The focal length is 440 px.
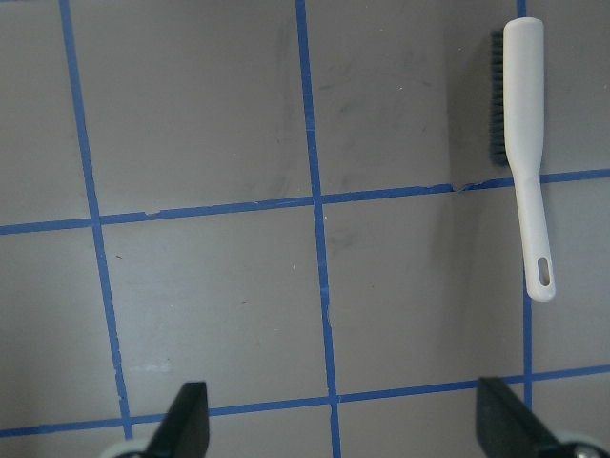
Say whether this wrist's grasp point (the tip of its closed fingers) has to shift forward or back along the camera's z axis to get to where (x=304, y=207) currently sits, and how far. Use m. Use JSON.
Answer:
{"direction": "forward", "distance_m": 0.332}

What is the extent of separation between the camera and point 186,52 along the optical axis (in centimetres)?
46.1

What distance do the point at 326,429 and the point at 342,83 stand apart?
15.91 inches

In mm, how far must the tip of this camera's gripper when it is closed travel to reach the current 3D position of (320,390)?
390

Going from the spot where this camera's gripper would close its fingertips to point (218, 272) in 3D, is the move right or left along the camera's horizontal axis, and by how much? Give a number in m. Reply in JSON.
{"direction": "left", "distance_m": 0.115}

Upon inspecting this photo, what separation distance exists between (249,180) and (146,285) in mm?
167

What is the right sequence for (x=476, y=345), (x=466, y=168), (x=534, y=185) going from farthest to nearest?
(x=476, y=345), (x=466, y=168), (x=534, y=185)

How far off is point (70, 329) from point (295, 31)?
41.5 centimetres

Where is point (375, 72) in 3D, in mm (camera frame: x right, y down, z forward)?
(69, -164, 473)

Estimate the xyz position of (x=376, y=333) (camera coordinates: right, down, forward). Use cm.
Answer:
(7.7, 12.6, 51.7)

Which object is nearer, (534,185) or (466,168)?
(534,185)

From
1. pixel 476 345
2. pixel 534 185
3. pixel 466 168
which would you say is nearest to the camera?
pixel 534 185

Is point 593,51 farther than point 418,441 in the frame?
No

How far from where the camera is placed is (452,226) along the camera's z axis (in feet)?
1.65

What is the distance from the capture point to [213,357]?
20.21 inches

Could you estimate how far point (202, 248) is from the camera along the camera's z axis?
0.49 meters

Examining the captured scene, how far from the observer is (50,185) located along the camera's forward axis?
1.558 ft

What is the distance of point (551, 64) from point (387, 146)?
19.9 cm

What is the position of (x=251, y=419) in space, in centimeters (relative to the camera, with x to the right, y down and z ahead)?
(-7.1, 23.1, 52.7)

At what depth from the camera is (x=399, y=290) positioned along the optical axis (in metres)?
0.51

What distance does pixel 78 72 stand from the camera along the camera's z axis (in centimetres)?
45.9

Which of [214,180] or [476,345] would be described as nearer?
[214,180]

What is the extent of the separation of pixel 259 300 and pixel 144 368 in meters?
0.16

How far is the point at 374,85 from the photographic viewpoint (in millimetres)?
475

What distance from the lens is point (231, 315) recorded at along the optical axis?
50.7 centimetres

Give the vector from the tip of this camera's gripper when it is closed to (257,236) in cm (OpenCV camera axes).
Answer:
(-7.0, -4.9, 33.4)

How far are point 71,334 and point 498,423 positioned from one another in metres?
0.50
